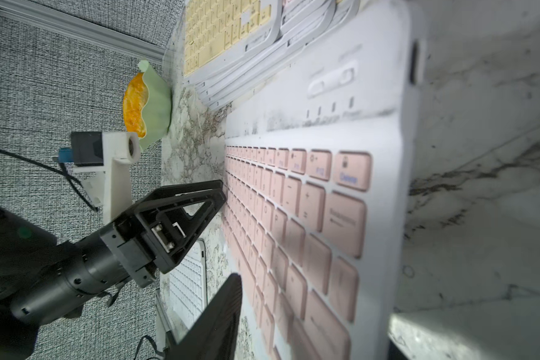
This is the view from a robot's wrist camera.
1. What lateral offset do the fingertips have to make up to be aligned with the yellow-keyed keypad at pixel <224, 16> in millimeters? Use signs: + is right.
-67
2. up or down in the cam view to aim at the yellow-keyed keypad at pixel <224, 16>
up
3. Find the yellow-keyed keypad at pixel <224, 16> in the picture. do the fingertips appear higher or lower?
lower
